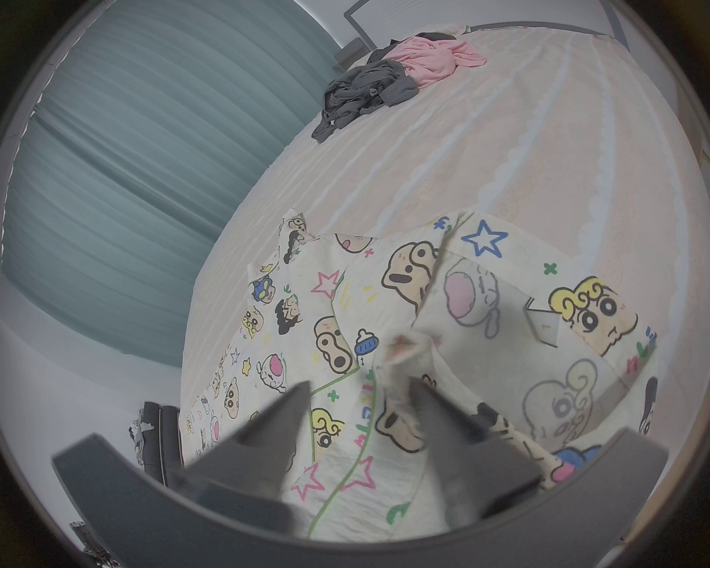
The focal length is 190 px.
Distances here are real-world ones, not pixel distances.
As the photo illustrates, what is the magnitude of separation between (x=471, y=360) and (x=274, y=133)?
160.0 cm

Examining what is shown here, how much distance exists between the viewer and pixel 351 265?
0.494 feet

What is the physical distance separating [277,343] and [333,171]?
0.29 meters

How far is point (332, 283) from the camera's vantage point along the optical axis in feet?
0.52

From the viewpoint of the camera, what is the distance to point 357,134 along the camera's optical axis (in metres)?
0.33

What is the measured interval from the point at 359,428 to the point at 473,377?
77 mm

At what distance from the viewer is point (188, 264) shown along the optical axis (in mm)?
1211

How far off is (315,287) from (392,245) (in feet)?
0.24

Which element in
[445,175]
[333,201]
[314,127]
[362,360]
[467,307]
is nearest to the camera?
[467,307]

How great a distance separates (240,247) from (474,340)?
57.1 centimetres

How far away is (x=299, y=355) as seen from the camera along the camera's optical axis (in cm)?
16.3

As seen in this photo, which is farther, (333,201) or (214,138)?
(214,138)

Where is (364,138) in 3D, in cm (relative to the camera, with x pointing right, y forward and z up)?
(1.9, 29.7, 26.6)

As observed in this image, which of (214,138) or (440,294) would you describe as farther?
(214,138)

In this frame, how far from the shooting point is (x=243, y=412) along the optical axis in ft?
0.62

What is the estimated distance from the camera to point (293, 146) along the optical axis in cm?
75.3

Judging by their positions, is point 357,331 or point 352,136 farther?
point 352,136

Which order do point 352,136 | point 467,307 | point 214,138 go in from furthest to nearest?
point 214,138
point 352,136
point 467,307

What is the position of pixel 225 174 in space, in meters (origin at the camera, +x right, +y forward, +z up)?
(-0.887, 1.044, 0.756)

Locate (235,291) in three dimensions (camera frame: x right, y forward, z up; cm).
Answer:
(-25.2, 36.8, -1.4)

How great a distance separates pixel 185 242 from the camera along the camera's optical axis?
112.2 cm

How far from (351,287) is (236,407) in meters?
0.23

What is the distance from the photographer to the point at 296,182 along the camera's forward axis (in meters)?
0.41
